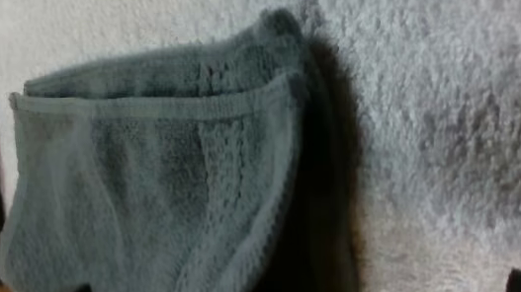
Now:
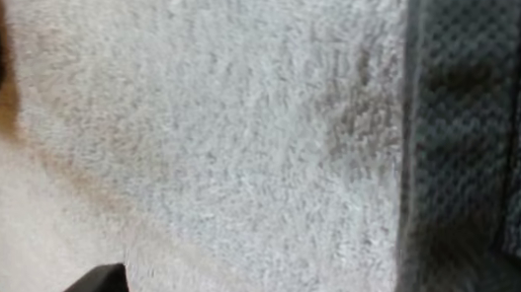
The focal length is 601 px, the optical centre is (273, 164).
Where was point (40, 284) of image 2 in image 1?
out of view
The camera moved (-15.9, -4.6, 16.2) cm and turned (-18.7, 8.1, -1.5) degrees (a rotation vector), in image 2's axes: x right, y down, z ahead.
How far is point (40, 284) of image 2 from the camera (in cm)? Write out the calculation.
In image 1: out of view, so can't triangulate
Estimated depth ~ 36.5 cm
